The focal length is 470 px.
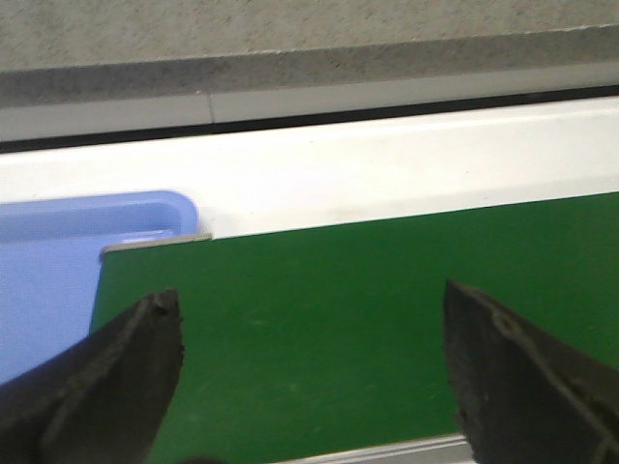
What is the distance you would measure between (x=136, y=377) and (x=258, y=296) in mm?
225

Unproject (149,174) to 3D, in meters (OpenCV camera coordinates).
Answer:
(-0.160, -0.036, 0.472)

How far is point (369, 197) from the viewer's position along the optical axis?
1.467 feet

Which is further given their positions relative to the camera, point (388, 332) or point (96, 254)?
point (96, 254)

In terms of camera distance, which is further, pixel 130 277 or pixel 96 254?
pixel 96 254

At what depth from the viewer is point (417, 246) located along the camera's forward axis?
13.11 inches

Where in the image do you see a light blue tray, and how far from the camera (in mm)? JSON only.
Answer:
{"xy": [58, 262], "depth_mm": 406}

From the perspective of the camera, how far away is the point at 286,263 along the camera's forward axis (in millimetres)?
326

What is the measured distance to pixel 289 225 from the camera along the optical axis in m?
0.428

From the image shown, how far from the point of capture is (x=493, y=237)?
337 millimetres

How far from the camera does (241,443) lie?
0.257m

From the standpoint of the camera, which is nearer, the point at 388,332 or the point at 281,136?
the point at 388,332

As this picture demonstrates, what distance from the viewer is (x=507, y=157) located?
0.474 m

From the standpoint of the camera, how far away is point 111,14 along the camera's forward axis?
48.5cm

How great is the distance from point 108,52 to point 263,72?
0.469 ft

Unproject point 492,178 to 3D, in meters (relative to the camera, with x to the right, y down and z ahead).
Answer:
(0.175, -0.031, 0.458)

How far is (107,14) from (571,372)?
529 millimetres

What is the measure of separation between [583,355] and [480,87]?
49.1cm
